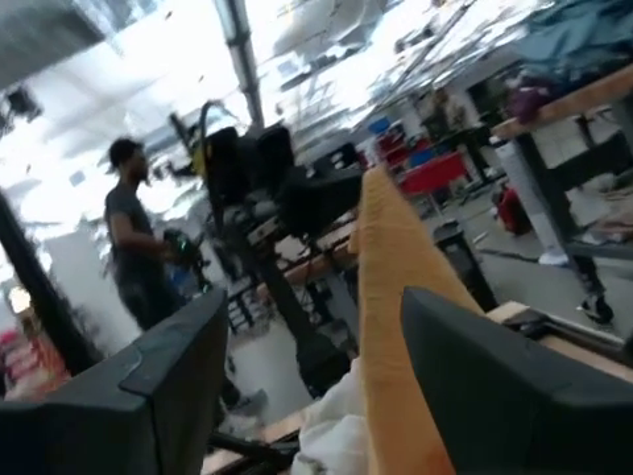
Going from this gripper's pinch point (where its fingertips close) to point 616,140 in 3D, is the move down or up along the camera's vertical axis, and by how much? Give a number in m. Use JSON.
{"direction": "up", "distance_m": 0.442}

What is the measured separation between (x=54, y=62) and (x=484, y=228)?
420.6cm

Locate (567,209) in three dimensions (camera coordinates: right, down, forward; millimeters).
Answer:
(1100, -125, 1984)

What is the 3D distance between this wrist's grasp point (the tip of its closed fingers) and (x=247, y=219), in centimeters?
32.9

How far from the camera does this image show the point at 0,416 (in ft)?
0.104

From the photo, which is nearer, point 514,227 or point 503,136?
point 503,136

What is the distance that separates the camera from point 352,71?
571.9 centimetres

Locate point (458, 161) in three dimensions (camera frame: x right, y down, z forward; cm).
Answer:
(152.2, -82.2, 478.9)

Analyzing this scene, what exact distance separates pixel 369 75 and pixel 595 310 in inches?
175.76

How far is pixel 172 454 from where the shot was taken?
0.064 m

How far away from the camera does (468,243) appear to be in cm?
279.4

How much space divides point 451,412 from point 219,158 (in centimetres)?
42.2

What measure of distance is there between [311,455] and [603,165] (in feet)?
6.479

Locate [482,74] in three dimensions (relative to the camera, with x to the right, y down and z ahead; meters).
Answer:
(2.108, -2.091, 5.677)

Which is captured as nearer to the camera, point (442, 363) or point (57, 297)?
point (442, 363)

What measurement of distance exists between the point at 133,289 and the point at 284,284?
1873 mm

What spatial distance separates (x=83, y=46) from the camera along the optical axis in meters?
3.158

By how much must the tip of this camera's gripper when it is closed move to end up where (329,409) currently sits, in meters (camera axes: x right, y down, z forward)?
(0.019, 0.254, 0.571)

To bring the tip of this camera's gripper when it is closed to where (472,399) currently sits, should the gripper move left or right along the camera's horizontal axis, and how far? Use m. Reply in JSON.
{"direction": "right", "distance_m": 0.028}

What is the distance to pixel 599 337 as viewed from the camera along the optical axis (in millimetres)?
650

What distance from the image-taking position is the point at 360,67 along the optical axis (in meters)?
5.719

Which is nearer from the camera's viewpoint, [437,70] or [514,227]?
[514,227]

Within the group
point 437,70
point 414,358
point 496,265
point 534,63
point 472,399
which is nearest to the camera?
point 472,399

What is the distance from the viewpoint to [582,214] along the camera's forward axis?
6.753 feet

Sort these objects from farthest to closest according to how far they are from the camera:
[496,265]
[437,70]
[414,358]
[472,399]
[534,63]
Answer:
[437,70] → [496,265] → [534,63] → [414,358] → [472,399]

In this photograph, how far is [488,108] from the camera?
5.632 meters
